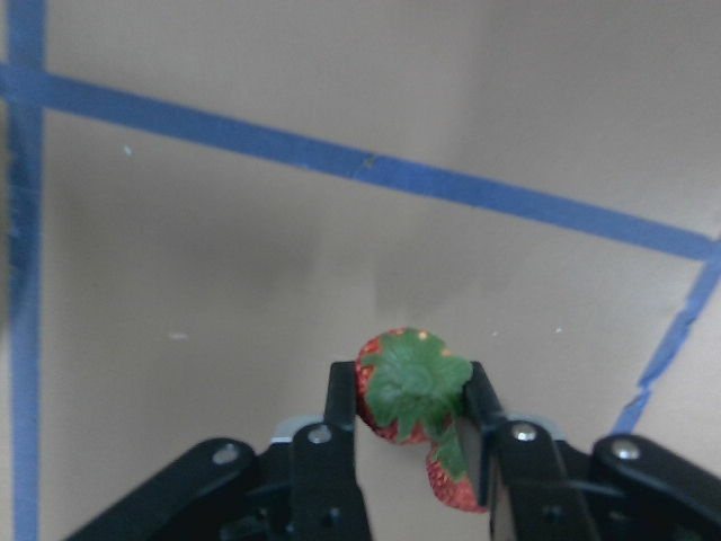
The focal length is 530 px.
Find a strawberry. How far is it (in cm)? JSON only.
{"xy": [409, 378], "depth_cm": 14.3}
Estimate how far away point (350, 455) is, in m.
0.11
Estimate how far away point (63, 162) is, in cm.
15.7
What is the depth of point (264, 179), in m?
0.17
